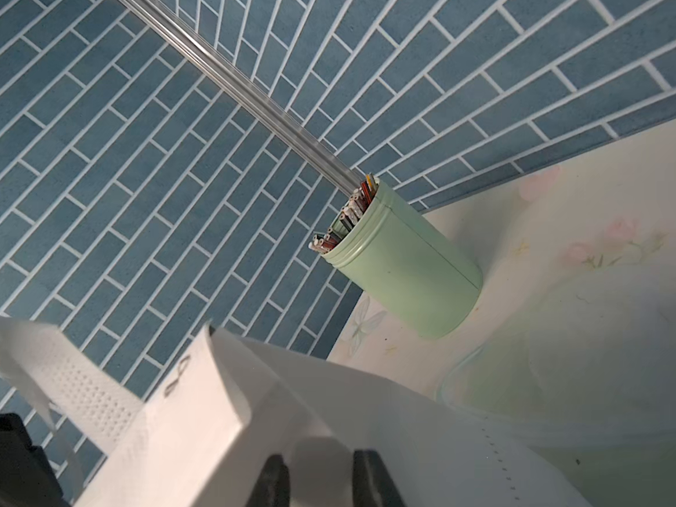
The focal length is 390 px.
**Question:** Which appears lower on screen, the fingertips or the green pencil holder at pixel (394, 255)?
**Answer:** the fingertips

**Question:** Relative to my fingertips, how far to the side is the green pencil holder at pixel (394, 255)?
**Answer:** 0.084 meters to the right

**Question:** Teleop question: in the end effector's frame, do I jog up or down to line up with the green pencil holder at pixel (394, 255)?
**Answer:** down

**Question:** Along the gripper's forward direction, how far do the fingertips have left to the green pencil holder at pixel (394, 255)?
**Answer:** 0.306 meters

